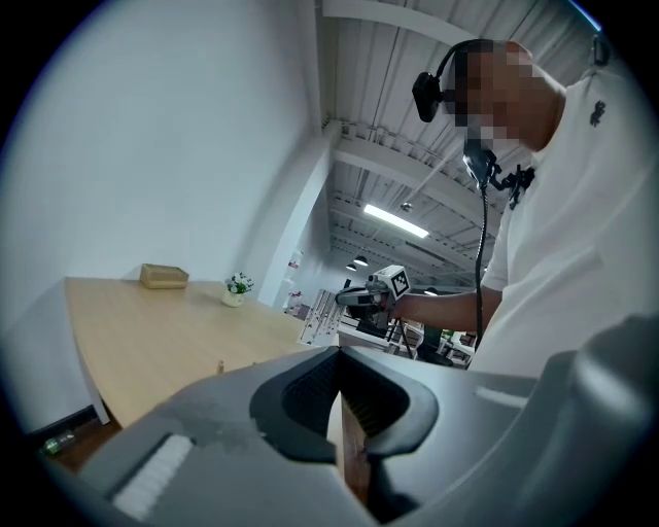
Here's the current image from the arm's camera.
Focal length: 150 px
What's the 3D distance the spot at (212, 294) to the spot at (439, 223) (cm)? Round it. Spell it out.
Three hundred seven centimetres.

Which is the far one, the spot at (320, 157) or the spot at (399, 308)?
The spot at (320, 157).

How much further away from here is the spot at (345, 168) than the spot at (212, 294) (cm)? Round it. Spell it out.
One hundred thirty-seven centimetres.

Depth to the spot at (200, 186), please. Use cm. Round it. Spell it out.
Sixty-two centimetres.

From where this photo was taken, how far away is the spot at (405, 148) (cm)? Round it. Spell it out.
One hundred forty-three centimetres.

